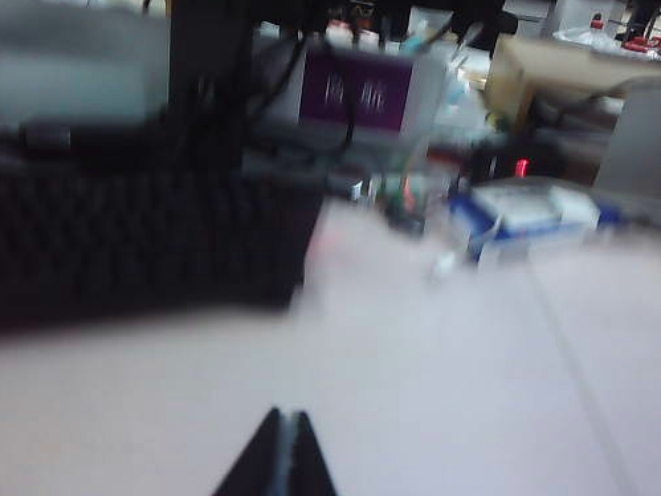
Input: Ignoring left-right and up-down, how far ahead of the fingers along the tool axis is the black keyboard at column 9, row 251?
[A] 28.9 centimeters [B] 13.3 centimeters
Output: [A]
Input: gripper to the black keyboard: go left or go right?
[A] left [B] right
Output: [A]
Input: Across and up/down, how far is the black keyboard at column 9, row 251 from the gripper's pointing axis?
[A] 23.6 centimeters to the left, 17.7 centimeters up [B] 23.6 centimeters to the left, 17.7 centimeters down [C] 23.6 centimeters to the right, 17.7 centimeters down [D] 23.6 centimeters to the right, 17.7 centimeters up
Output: [B]
